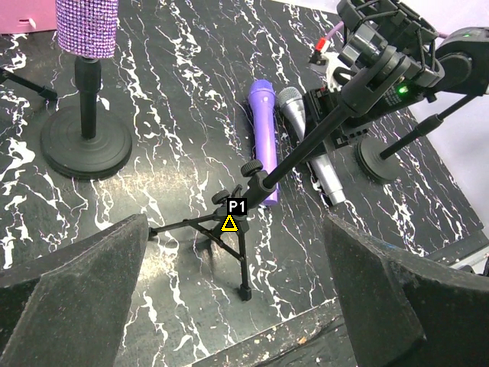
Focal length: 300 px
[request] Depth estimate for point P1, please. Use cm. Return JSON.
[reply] {"value_cm": 33.3}
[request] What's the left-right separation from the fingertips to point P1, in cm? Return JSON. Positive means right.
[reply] {"right_cm": -0.9}
